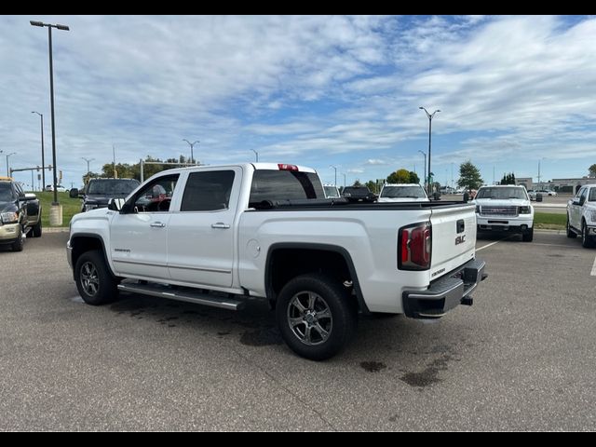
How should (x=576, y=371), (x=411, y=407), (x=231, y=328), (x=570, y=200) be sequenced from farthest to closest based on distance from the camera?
(x=570, y=200) > (x=231, y=328) > (x=576, y=371) > (x=411, y=407)

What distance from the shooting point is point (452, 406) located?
328 cm

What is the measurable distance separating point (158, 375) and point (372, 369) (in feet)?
6.03

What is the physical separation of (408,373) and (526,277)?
16.9 ft

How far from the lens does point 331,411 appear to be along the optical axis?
3.23 m

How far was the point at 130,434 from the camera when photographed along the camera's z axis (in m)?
2.94

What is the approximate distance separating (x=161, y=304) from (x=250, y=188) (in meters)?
2.54

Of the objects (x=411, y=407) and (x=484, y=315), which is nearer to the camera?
(x=411, y=407)

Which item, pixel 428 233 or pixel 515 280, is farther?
pixel 515 280

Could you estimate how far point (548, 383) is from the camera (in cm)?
364

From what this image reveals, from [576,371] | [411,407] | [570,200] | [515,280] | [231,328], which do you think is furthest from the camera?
[570,200]

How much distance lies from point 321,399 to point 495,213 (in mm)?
11969

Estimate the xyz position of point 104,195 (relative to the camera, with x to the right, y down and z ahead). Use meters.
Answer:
(-5.84, -0.86, 13.63)

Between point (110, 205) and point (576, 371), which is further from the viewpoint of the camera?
point (110, 205)

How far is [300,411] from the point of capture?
3.23 meters

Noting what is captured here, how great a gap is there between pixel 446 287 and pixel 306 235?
1.27 meters

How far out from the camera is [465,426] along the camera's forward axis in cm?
300

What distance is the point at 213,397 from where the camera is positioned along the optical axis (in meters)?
3.43

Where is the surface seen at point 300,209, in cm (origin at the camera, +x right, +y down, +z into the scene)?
(2, -13, 414)

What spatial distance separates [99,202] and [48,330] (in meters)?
8.24

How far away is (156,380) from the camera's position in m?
3.72

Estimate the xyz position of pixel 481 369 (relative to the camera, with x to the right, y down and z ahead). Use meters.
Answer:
(1.61, 1.28, 3.96)

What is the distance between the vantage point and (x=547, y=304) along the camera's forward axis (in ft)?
20.0
